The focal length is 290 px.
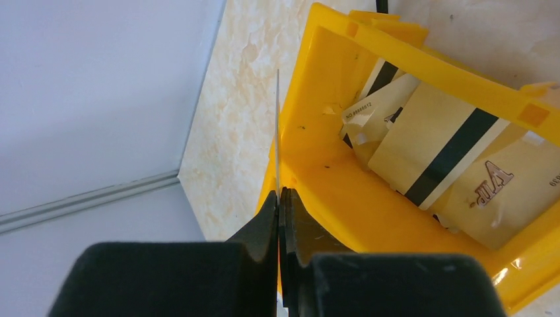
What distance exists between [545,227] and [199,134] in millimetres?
509

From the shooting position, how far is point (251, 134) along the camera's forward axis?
0.40 meters

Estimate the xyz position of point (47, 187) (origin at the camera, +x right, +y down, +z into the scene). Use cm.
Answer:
(-46.9, 5.7, 55.9)

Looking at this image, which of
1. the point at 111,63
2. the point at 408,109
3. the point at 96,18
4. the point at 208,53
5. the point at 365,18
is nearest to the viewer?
the point at 365,18

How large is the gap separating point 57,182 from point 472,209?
687 millimetres

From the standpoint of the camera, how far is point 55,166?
1.710 feet

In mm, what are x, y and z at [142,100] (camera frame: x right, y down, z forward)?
(-243, -100, 485)

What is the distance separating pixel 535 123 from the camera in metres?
0.10

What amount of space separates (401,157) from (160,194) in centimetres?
67.9

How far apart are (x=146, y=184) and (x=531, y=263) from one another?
0.75m

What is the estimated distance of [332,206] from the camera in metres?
0.20

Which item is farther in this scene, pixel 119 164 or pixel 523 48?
pixel 119 164

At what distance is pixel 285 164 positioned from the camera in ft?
0.72

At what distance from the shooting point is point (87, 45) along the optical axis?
36.0 centimetres

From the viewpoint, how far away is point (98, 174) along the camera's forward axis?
23.87 inches

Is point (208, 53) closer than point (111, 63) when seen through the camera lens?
No

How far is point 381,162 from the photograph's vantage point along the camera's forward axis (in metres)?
0.22
